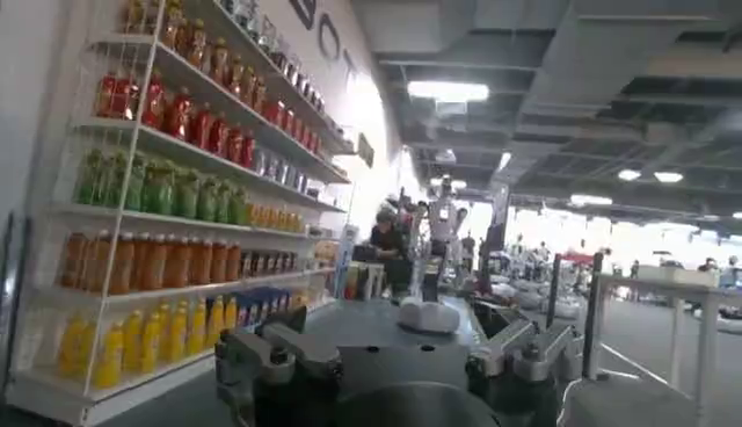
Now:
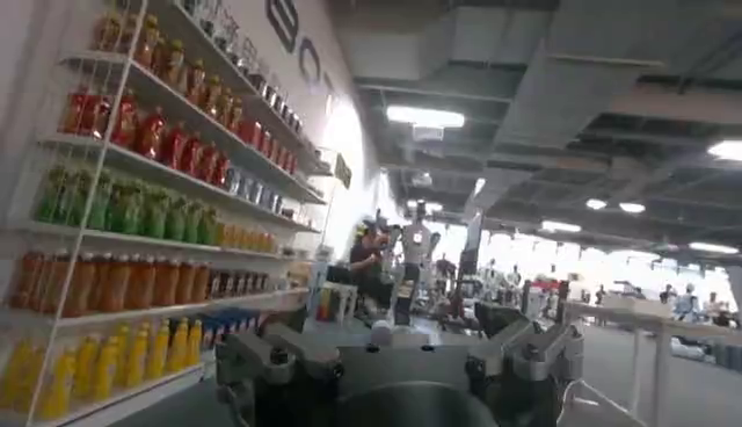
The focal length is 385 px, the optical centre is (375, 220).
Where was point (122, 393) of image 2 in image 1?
[167, 366]
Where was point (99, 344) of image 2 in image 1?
[142, 319]
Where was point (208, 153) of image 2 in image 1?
[234, 134]
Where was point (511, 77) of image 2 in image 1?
[538, 43]
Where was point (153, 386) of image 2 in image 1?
[194, 361]
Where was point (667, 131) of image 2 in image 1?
[709, 93]
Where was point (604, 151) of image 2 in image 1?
[639, 118]
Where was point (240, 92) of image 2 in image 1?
[262, 70]
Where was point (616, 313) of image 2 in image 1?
[654, 287]
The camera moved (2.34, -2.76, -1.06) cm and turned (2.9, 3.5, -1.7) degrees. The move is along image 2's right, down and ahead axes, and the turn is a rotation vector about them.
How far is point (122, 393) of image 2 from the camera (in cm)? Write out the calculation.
In image 1: (167, 366)
Lens distortion: small
Corrected for the turn = (167, 366) rotated by (-2.9, -3.5, 1.7) degrees = (126, 388)
Disparity in y = 388 - 393 = -5 px, too small to triangulate
Estimated depth ≈ 158.9 cm
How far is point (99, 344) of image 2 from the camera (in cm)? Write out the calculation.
In image 1: (142, 319)
Lens distortion: small
Corrected for the turn = (142, 319) rotated by (-2.9, -3.5, 1.7) degrees = (102, 337)
Disparity in y = 337 - 344 = -7 px, too small to triangulate
Estimated depth ≈ 150.2 cm
